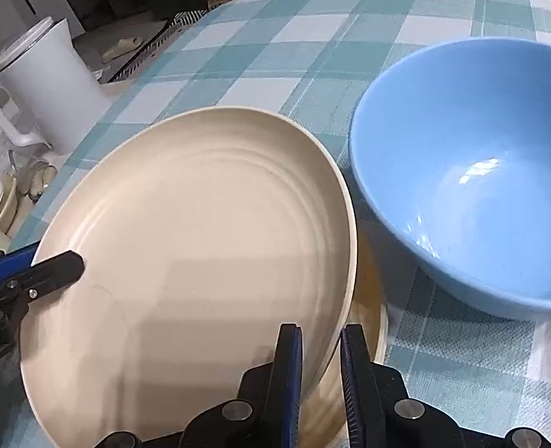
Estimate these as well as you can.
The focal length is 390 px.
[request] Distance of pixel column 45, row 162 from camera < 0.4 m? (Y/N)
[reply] N
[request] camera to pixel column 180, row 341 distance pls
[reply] Pixel column 180, row 341 sits about 0.170 m away.
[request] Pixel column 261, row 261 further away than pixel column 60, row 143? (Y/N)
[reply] N
